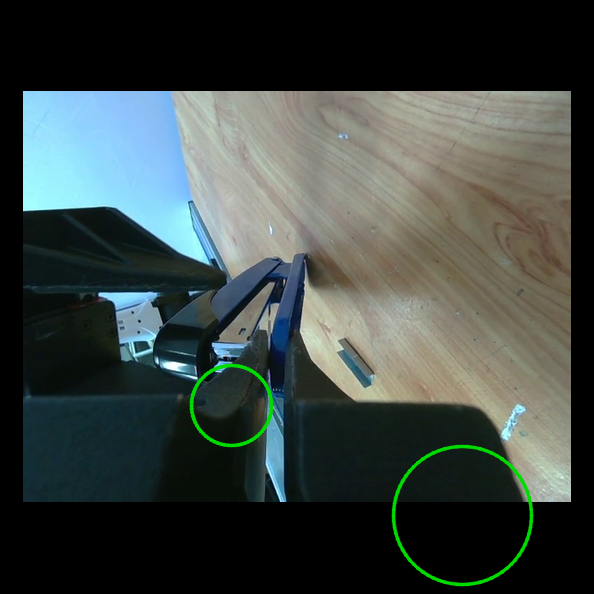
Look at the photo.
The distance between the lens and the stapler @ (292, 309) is fifteen centimetres.
